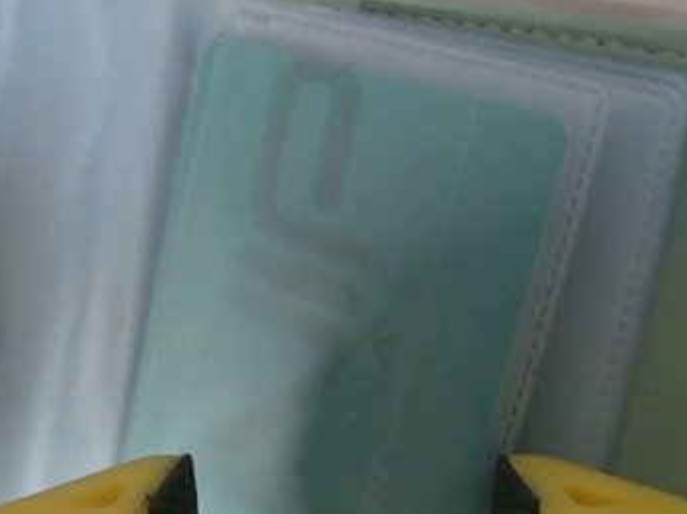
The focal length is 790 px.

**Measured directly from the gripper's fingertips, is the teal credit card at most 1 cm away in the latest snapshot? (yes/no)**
No.

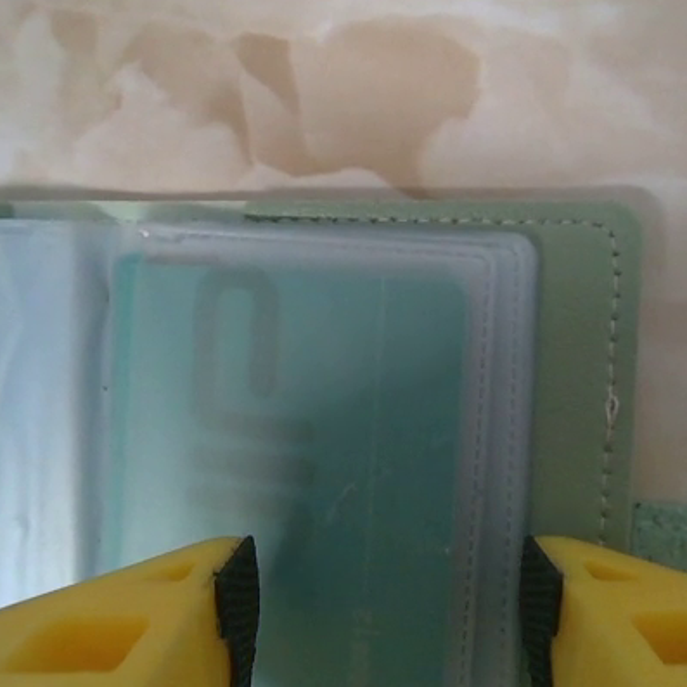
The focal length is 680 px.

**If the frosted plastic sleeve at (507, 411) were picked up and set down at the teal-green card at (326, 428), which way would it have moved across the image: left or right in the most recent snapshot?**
Left.

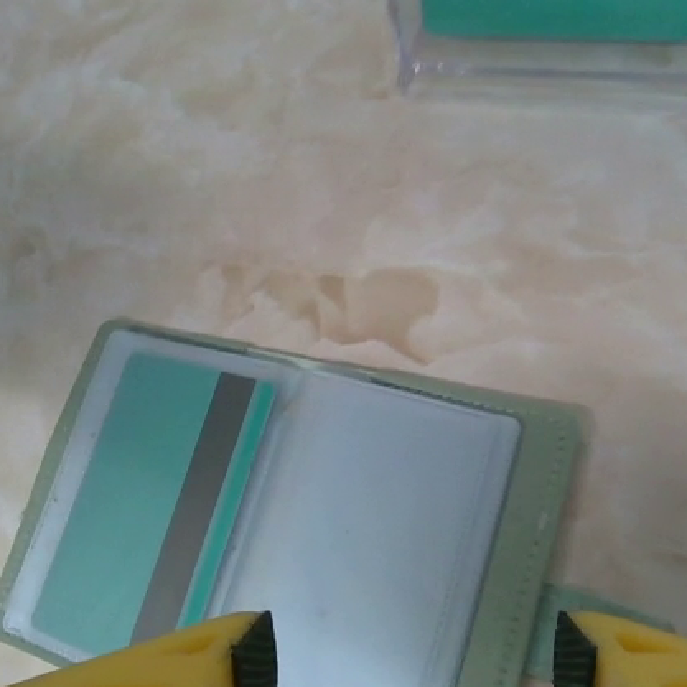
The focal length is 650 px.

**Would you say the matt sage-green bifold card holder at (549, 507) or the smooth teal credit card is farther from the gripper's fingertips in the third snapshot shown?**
The smooth teal credit card.

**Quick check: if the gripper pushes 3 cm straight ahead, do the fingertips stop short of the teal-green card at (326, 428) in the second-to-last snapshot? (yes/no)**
No.

